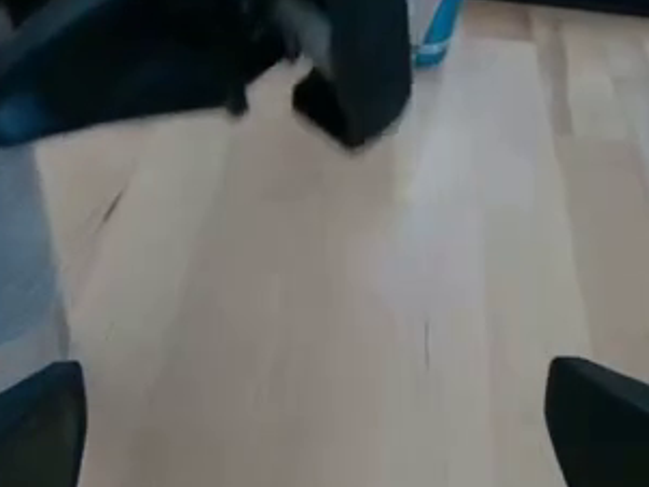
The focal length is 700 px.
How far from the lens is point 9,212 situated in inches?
7.57

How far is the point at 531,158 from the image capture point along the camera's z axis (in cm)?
42.4

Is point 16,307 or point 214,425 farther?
point 214,425

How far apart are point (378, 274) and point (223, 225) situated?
8.2cm

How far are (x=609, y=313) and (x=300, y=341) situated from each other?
5.77 inches

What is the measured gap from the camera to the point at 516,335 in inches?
12.91

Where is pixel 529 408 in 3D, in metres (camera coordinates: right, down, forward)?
(0.084, 0.069, 0.300)

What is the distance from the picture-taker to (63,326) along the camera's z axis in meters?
0.252

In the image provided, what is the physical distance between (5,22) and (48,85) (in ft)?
0.074

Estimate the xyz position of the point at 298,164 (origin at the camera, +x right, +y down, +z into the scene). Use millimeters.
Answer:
(-15, -44, 398)

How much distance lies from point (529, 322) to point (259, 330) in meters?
0.124

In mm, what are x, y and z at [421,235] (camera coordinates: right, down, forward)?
(48, -3, 367)

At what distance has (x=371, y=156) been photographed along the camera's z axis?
16.11 inches

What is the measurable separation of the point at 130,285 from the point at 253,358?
7.1 centimetres

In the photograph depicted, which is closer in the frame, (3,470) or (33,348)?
(3,470)

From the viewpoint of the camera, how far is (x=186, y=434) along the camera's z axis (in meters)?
0.270

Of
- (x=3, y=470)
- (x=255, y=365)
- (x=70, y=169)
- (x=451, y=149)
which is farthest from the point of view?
(x=451, y=149)

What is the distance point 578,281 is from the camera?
356 mm

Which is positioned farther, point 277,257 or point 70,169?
point 70,169

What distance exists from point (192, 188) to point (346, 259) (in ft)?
0.303

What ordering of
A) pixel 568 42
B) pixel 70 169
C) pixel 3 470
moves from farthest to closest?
pixel 568 42
pixel 70 169
pixel 3 470

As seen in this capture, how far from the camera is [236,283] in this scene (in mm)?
329

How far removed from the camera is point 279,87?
450 mm
